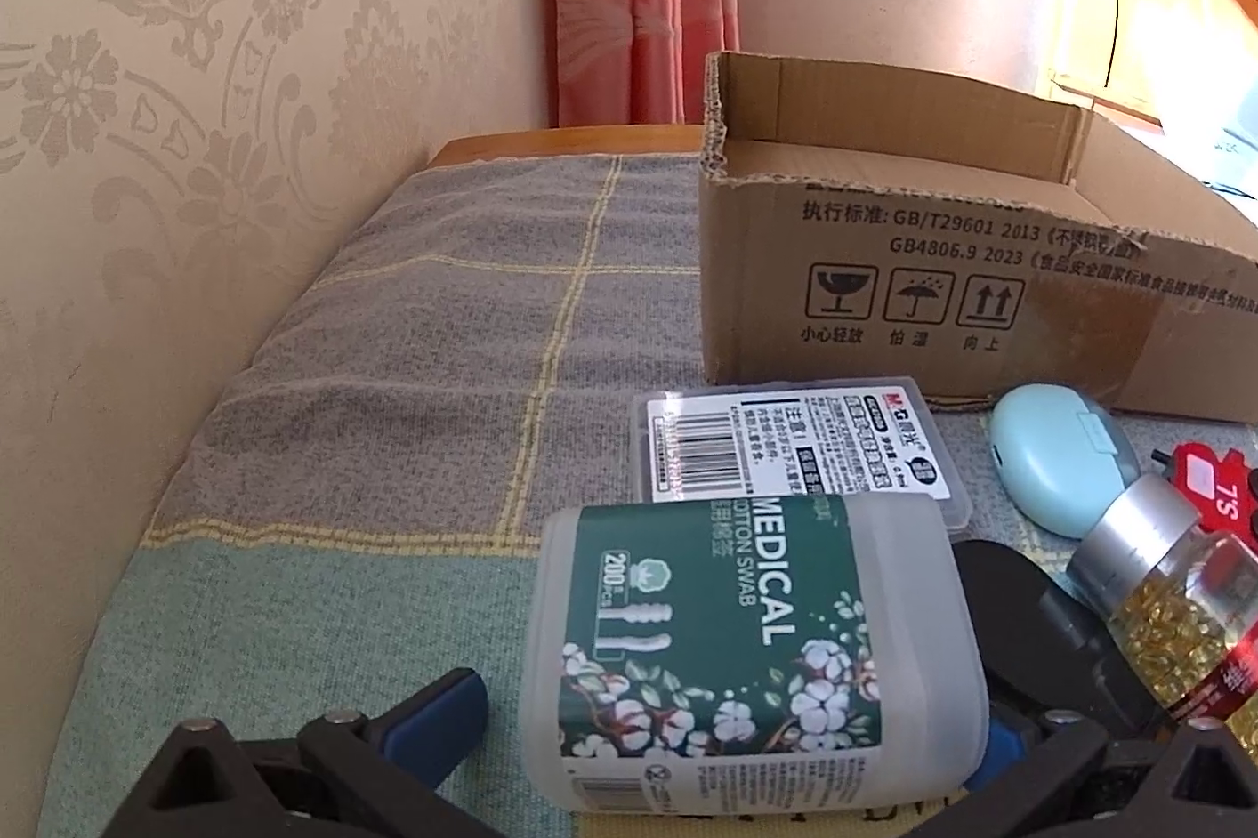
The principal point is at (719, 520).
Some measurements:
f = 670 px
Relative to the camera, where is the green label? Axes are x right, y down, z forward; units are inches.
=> [0.1, 0.8, 4.6]
